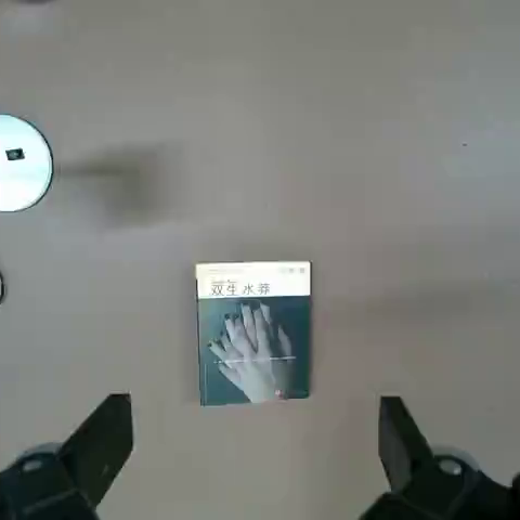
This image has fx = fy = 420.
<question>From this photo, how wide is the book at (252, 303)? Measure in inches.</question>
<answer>6.5 inches</answer>
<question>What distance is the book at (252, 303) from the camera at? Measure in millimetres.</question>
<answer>615 millimetres</answer>
